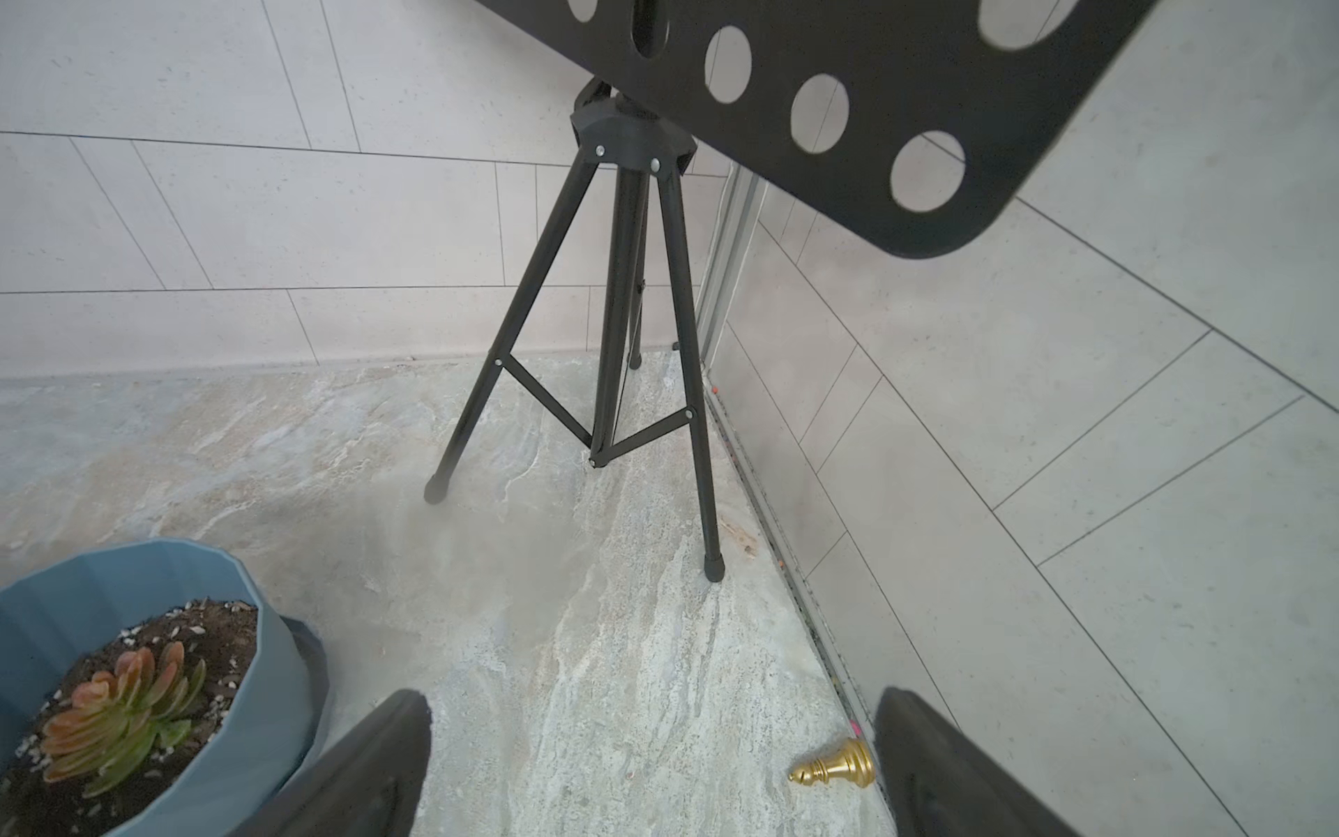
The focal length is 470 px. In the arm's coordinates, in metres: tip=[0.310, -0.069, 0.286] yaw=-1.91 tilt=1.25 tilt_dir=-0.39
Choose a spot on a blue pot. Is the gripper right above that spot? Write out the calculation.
Blue pot: pixel (277, 653)
Spot straight below the gripper: below the picture
Offset right in the picture ≈ -0.178 m
Offset up in the picture ≈ 0.069 m
Picture right, in the arm's axes = (cos(yaw), sin(yaw)) = (cos(-1.91), sin(-1.91)) = (-0.333, -0.943)
Picture up, in the arm's axes = (-sin(yaw), cos(yaw)) = (0.943, -0.333)
Move = offset right * picture right + offset up * picture up = -0.178 * (-0.333, -0.943) + 0.069 * (0.943, -0.333) = (0.124, 0.145) m
New position = tip + move = (0.310, -0.069) + (0.124, 0.145) = (0.434, 0.076) m
Length of the move = sqrt(0.124^2 + 0.145^2) = 0.191 m
Lined up (within 0.02 m)? 0.191 >= 0.02, so no
